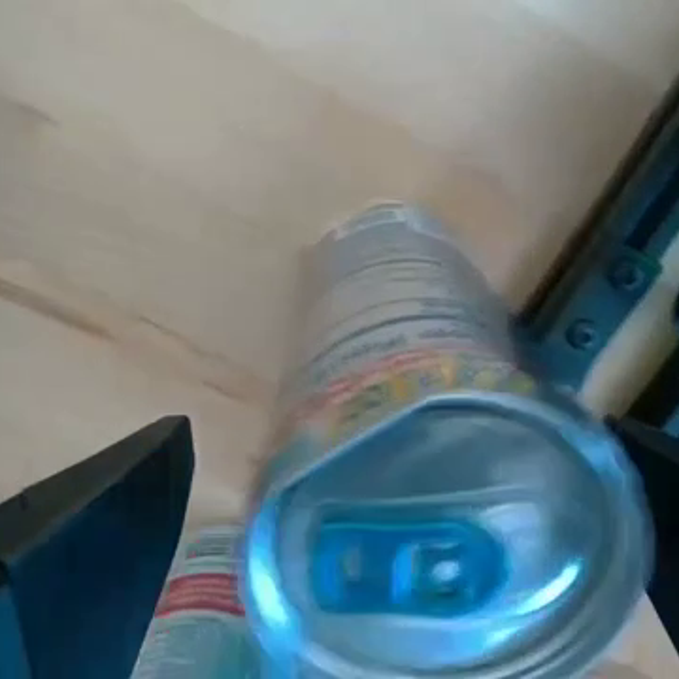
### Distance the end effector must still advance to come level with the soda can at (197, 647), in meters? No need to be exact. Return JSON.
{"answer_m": 0.04}

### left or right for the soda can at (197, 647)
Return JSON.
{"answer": "left"}

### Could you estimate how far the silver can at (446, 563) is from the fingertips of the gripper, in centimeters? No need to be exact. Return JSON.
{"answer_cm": 3}

